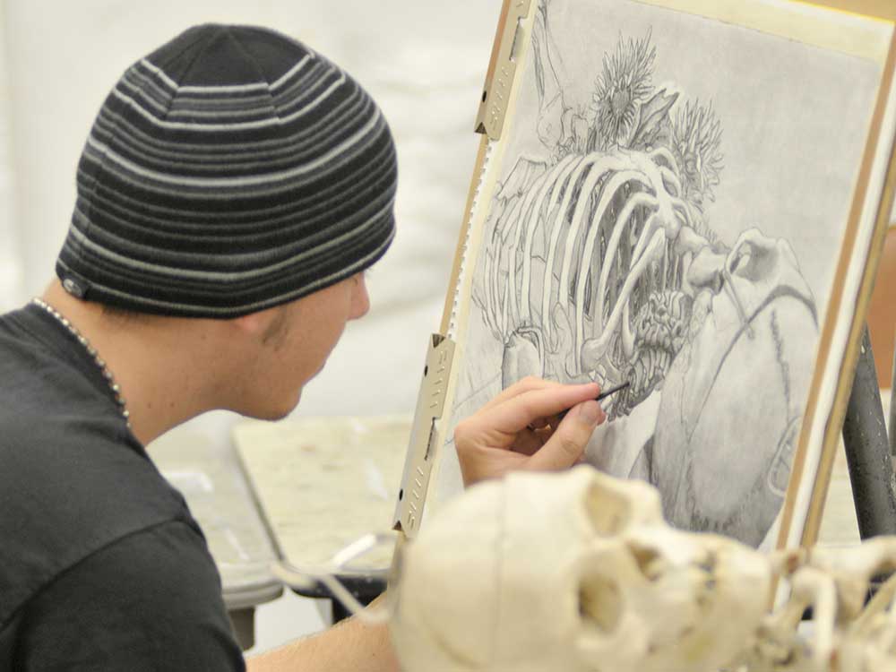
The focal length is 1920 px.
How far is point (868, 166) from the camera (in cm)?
116.4
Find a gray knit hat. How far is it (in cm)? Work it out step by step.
Pixel: (228, 178)
Edge pixels: (59, 254), (382, 119)
Apparent size = sqrt((382 - 59)**2 + (254 - 119)**2) = 350 px
Actual size ~ 23.0 cm
Depth = focal length * actual size / apparent size = 1920 * 23.0 / 350 = 126.2 cm
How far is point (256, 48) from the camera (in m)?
1.273
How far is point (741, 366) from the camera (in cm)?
123.4
